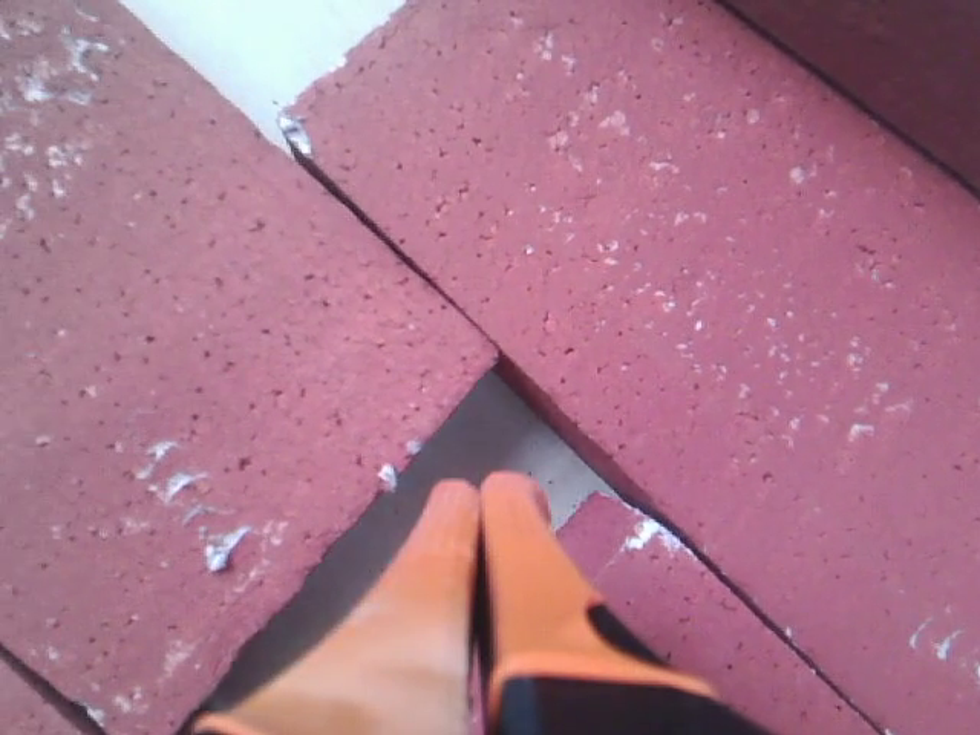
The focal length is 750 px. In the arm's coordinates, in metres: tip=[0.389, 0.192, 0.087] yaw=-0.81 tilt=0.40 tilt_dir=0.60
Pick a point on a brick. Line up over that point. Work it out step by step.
Brick: pixel (222, 356)
Going straight down, the gripper lands at: (456, 459)
Error right in the image ≈ -0.054 m
Error up in the image ≈ 0.028 m
Image right, in the arm's axes = (cos(yaw), sin(yaw)) = (cos(-0.81), sin(-0.81)) = (0.689, -0.724)
Image up, in the arm's axes = (-sin(yaw), cos(yaw)) = (0.724, 0.689)
Move = error right * image right + error up * image up = -0.054 * (0.689, -0.724) + 0.028 * (0.724, 0.689) = (-0.017, 0.058) m
Target = tip + move = (0.389, 0.192) + (-0.017, 0.058) = (0.372, 0.250) m
Distance to move = sqrt((-0.017)^2 + 0.058^2) = 0.060 m
Lined up before the move (within 0.02 m)? 0.060 >= 0.02, so no
